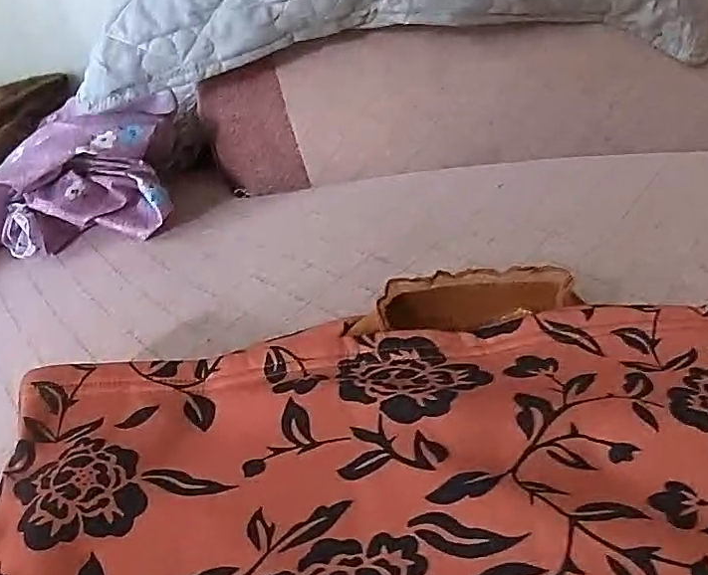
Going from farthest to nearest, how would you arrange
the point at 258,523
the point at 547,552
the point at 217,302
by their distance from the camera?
1. the point at 217,302
2. the point at 258,523
3. the point at 547,552

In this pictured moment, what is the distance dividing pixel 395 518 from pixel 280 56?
502 millimetres

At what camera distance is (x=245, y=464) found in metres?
0.273

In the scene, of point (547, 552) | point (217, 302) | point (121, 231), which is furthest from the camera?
point (121, 231)

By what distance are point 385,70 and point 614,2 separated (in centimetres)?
24.8

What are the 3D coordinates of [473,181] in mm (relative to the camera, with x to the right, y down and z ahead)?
(114, -105, 574)

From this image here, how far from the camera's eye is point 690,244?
423 mm

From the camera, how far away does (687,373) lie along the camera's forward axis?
10.98 inches

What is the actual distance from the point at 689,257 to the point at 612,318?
14.4cm

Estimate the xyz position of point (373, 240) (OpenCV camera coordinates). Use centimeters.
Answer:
(1.6, -3.8, 49.3)

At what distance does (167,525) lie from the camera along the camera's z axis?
0.244m

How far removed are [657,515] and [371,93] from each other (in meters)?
0.497

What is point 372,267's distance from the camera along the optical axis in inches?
17.90

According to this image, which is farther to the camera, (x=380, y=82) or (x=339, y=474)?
(x=380, y=82)

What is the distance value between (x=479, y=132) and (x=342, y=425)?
0.428 m

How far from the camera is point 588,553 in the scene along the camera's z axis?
0.645ft

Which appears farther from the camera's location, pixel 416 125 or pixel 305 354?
pixel 416 125

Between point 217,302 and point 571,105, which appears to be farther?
point 571,105

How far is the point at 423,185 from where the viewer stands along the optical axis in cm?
57.7

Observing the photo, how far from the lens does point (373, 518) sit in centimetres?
23.2

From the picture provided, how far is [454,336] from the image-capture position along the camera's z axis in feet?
1.089

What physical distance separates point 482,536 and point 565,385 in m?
0.102

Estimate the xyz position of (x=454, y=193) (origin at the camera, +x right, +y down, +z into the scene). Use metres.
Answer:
(0.092, -0.088, 0.553)
